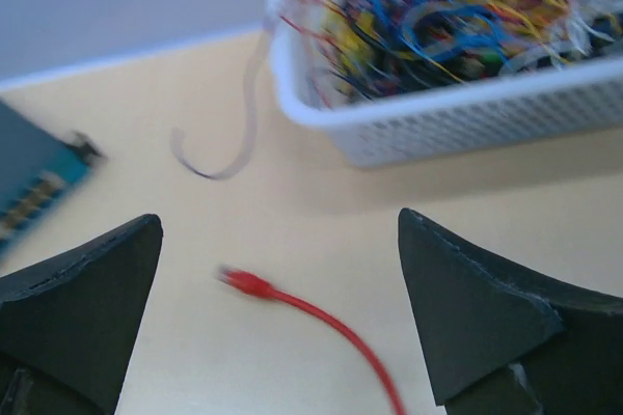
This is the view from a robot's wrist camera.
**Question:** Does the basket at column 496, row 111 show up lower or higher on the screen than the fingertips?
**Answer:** higher

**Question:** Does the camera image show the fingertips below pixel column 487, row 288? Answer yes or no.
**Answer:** no

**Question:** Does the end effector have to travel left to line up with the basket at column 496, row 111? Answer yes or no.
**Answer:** no

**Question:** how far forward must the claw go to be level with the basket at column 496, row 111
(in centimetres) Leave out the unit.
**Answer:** 12.6

